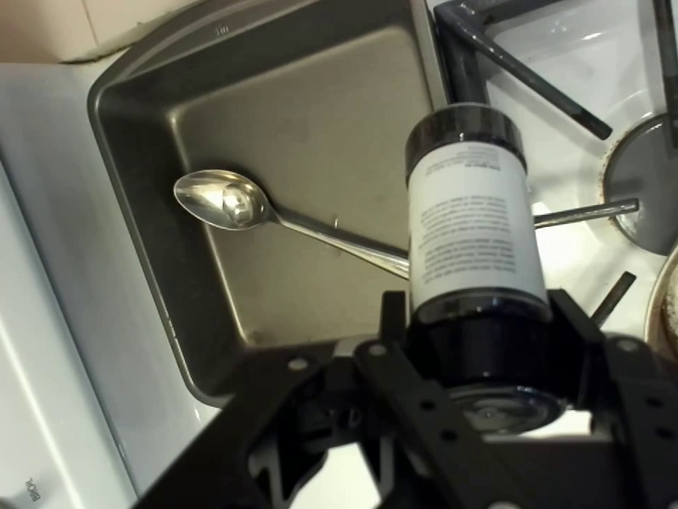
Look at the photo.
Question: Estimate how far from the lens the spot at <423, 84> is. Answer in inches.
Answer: Approximately 11.3 in.

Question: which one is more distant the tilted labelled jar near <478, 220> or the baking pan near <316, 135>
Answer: Farther: the baking pan

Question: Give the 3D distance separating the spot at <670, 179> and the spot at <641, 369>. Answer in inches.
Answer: Somewhere around 8.2 in.

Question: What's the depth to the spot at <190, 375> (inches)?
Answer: 14.0 in.

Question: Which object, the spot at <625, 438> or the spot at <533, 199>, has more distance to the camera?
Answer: Farther: the spot at <533, 199>

